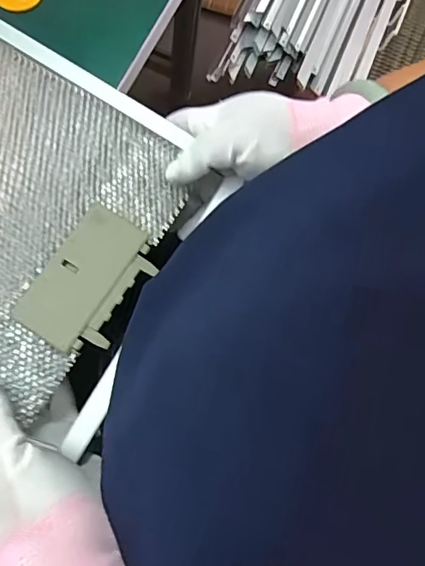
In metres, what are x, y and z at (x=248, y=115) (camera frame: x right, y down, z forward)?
(0.021, -0.099, 0.288)

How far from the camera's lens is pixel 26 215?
0.304m

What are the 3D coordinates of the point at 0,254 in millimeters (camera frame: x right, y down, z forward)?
(-130, -18, 297)

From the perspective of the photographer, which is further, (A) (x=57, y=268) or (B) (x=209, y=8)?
(B) (x=209, y=8)

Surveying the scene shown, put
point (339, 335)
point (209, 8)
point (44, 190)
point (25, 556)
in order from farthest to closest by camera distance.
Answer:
point (209, 8)
point (44, 190)
point (25, 556)
point (339, 335)

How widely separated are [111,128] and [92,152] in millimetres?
21

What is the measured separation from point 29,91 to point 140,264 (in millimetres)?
140

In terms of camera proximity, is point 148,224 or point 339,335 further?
point 148,224

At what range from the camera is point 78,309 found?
11.44 inches

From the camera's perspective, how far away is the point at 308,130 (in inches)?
10.93

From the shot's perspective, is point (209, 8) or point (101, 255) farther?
point (209, 8)

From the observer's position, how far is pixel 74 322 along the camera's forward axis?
28.9cm

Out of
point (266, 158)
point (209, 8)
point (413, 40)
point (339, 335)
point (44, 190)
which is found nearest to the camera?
point (339, 335)

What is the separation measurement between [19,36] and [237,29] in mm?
313

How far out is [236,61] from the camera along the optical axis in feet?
1.876

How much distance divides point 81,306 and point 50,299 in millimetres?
19

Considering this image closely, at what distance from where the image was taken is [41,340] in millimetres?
286

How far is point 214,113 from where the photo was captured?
305 mm

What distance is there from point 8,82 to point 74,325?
0.562 feet

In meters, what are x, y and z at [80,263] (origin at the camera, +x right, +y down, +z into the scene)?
(-0.080, -0.012, 0.296)

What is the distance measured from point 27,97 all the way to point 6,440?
21.5 cm

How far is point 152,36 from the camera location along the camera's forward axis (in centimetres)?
39.8

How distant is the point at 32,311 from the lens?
0.287 meters
